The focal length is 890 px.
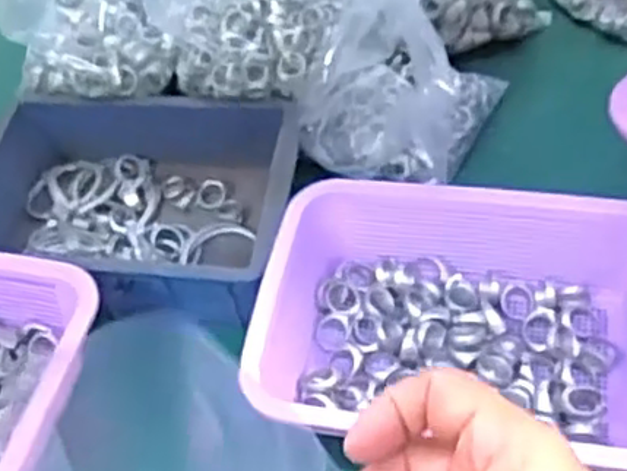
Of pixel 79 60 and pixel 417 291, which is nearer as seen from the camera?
pixel 417 291

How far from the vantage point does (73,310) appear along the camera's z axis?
57.3 centimetres

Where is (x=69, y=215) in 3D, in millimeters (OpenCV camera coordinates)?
(-194, -16, 712)

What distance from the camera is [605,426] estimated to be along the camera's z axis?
572 millimetres

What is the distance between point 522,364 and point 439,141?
18.6cm

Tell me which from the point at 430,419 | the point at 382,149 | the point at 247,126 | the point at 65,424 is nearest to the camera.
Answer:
the point at 430,419

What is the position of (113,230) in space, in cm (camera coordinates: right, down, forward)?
(-15.7, -0.4, 70.1)

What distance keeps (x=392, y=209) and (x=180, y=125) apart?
240mm

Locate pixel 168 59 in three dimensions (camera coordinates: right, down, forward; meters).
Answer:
(-0.116, -0.141, 0.715)

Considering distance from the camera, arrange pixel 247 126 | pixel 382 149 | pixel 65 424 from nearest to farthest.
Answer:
pixel 65 424, pixel 382 149, pixel 247 126

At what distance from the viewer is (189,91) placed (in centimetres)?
71.2

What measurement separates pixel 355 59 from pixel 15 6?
0.857ft

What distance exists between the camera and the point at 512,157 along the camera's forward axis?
743mm

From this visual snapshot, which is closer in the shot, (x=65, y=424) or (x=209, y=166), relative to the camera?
(x=65, y=424)

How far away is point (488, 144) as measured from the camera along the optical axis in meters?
0.753

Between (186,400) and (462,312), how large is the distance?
199 millimetres

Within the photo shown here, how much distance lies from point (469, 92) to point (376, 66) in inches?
3.38

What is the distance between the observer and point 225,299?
24.44 inches

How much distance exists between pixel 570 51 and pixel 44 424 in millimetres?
551

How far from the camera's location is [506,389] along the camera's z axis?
577mm

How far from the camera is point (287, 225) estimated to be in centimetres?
61.3

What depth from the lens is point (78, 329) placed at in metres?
0.567
